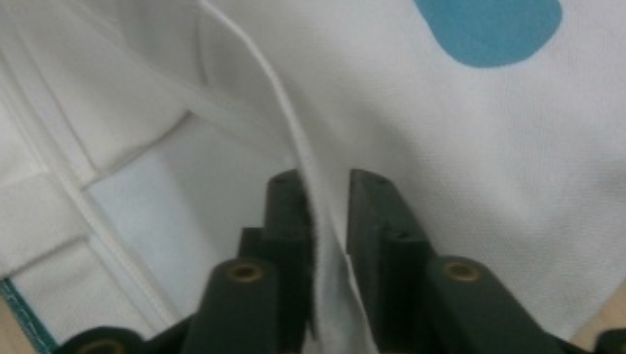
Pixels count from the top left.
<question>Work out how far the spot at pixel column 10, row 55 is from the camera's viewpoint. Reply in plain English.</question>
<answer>I'd estimate 14.3 centimetres.</answer>
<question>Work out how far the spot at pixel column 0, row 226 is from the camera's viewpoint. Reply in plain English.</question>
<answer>I'd estimate 11.2 centimetres.</answer>
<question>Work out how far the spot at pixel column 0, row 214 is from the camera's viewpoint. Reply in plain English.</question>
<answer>I'd estimate 11.4 centimetres.</answer>
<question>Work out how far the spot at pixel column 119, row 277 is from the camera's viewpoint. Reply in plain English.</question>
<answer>I'd estimate 11.5 centimetres.</answer>
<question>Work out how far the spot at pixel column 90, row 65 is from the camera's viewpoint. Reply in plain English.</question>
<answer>I'd estimate 14.9 centimetres.</answer>
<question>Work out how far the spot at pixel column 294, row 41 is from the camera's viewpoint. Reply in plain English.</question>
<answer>I'd estimate 15.6 centimetres.</answer>
